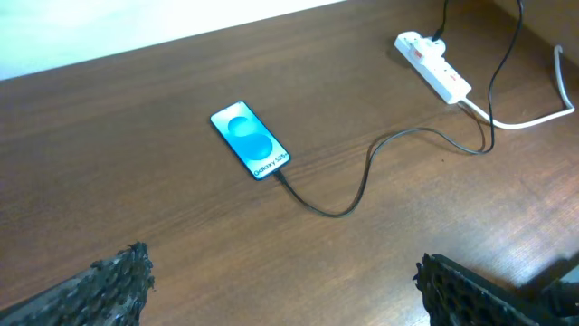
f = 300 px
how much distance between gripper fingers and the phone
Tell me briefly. Something like 42.5 cm.
